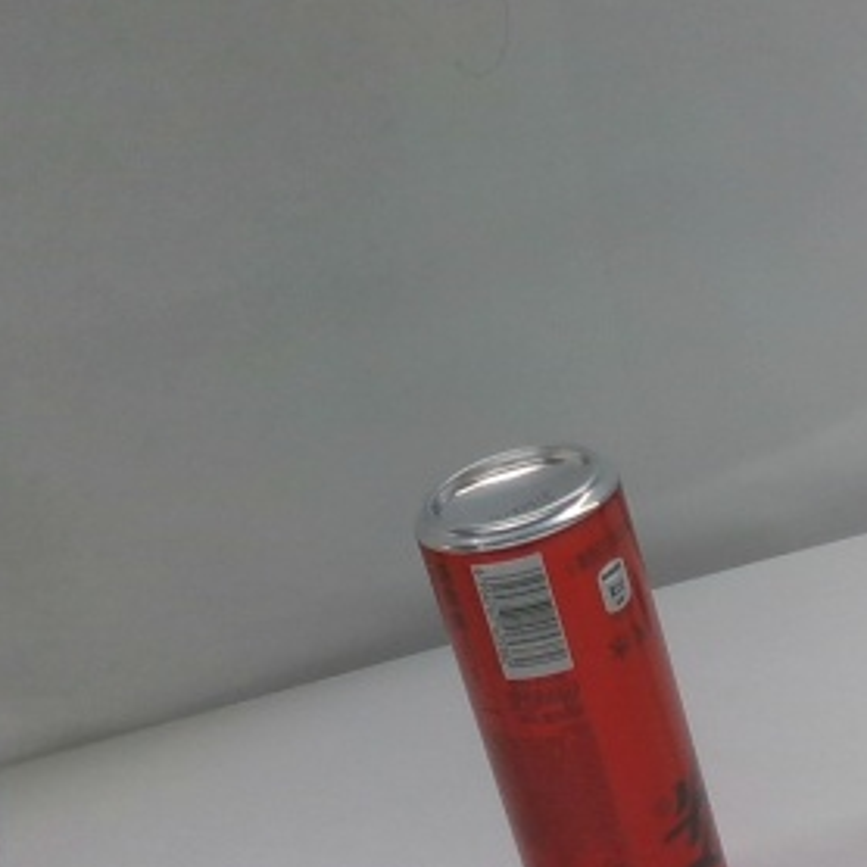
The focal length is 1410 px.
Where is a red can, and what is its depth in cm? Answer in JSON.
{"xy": [525, 525], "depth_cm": 33.8}
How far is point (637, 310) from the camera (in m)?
0.59
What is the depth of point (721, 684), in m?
0.51
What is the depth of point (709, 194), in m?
0.58
